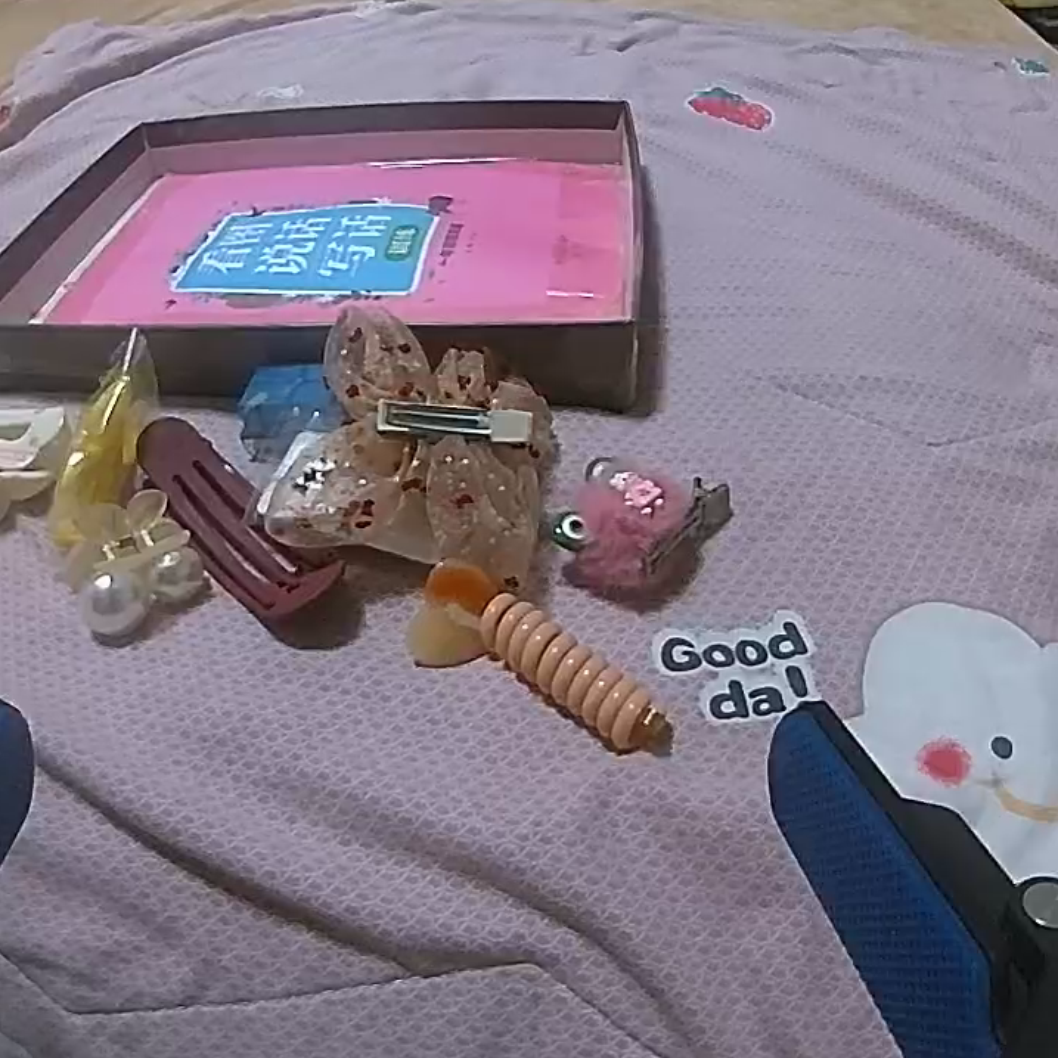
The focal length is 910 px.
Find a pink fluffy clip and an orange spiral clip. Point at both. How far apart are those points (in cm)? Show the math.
Pink fluffy clip: at (632, 514), depth ~ 26.2 cm
Orange spiral clip: at (558, 648), depth ~ 24.7 cm
Difference in the image plane ~ 4.4 cm
Depth difference = 26.2 - 24.7 = 1.5 cm
Total distance = sqrt(difference in the image plane**2 + depth difference**2) = sqrt(4.4**2 + 1.5**2) = 4.6 cm
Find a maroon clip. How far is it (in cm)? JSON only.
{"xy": [239, 530], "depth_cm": 30.2}
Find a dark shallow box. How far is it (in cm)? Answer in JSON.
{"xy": [55, 344], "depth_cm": 36.4}
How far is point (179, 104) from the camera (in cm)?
61.7
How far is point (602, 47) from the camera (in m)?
0.64
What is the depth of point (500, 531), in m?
0.27
